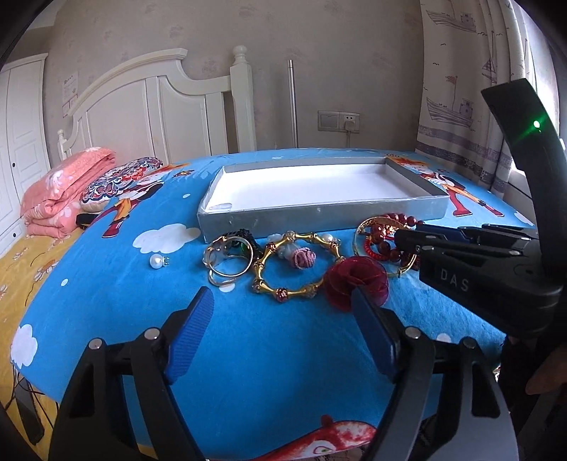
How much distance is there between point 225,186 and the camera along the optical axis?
313 mm

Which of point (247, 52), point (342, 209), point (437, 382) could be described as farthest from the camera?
point (247, 52)

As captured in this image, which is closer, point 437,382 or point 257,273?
point 437,382

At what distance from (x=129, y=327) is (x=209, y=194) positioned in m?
0.173

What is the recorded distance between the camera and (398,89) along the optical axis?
0.690 m

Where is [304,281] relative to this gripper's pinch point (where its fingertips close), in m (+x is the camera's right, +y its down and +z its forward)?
(0.017, 0.002, 0.035)

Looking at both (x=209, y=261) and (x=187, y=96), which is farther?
(x=187, y=96)

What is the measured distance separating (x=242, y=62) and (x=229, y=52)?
12.6 centimetres

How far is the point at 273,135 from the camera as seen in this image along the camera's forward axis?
34.49 inches

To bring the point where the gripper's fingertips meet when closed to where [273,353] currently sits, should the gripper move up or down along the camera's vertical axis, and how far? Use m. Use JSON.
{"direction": "down", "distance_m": 0.036}

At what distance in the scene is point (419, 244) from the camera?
0.136 meters

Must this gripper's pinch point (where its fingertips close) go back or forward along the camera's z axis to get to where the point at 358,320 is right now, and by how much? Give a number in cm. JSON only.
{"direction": "back", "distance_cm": 2.9}

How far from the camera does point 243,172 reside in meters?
0.345

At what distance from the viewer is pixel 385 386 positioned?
8.9 centimetres

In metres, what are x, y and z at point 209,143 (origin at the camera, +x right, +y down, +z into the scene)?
(-0.326, -0.398, 0.875)

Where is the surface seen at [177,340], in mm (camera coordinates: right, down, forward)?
(-39, 39, 67)

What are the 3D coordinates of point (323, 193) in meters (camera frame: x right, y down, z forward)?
(0.056, -0.054, 0.293)

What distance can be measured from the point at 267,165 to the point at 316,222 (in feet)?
0.581

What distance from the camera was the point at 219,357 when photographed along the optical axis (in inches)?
4.45

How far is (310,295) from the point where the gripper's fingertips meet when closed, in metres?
0.028

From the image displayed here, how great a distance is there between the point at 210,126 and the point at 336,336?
3.113ft

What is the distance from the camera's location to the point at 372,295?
0.412 feet

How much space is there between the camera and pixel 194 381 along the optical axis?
98 mm

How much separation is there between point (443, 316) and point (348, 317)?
75 mm

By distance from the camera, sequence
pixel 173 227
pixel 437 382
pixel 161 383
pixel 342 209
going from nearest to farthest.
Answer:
1. pixel 161 383
2. pixel 437 382
3. pixel 342 209
4. pixel 173 227

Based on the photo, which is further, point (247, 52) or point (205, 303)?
point (247, 52)

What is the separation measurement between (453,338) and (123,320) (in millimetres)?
245
